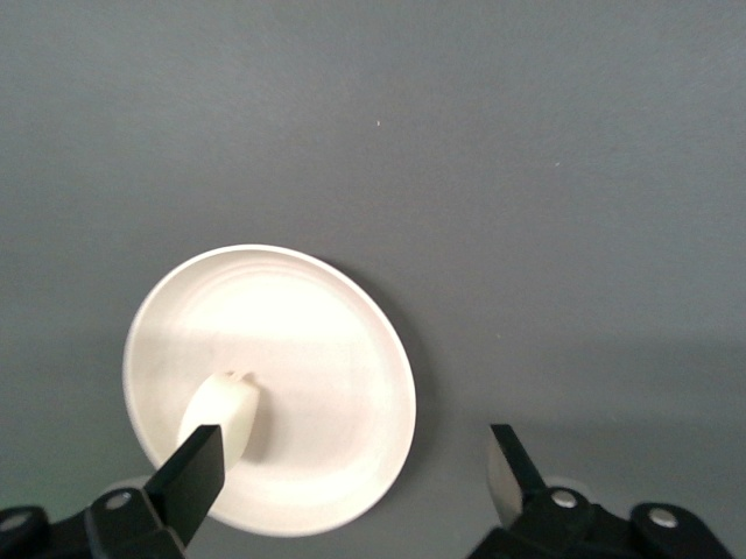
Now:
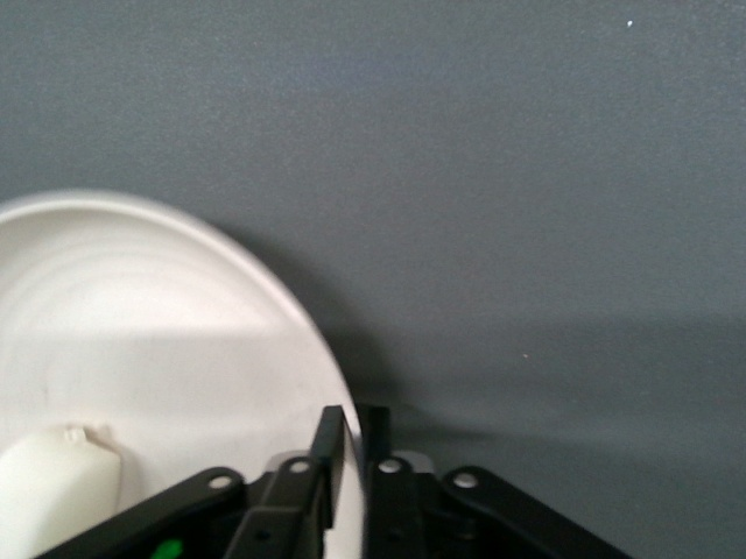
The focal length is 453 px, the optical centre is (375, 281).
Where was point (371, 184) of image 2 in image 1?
[412, 240]
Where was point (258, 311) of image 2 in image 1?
[343, 309]
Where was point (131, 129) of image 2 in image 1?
[269, 200]
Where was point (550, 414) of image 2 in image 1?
[508, 372]
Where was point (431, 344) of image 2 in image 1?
[443, 331]
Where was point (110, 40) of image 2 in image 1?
[260, 148]
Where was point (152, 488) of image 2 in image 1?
[276, 408]
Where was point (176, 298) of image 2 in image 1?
[293, 300]
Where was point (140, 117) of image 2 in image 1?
[276, 193]
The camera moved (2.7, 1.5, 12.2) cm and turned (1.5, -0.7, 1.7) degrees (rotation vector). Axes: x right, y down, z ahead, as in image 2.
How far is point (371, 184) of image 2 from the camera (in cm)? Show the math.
Match in image 1: (412, 240)
Lens distortion: small
Without the rotation = (412, 240) rotated by (-1.5, 0.7, -1.7) degrees = (416, 251)
Shift in y = 251 - 184 = 67 px
Pixels from centre = 251 - 281 = -30 px
Depth = (focal length · move down - pixels from centre · move ahead) / shift = (453 · 1.5 - (-30) · 12.2) / 67 = (679.5 - (-366)) / 67 = 1045.5 / 67 = 15.6 cm
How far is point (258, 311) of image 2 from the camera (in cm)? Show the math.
Match in image 1: (343, 309)
Lens distortion: small
Without the rotation = (343, 309) rotated by (-1.5, 0.7, -1.7) degrees = (350, 322)
Shift in x = 350 - 258 = 92 px
Pixels from centre = 350 - 375 = -25 px
Depth = (focal length · move right - pixels from centre · move ahead) / shift = (453 · 2.7 - (-25) · 12.2) / 92 = (1223.1 - (-305)) / 92 = 1528.1 / 92 = 16.6 cm
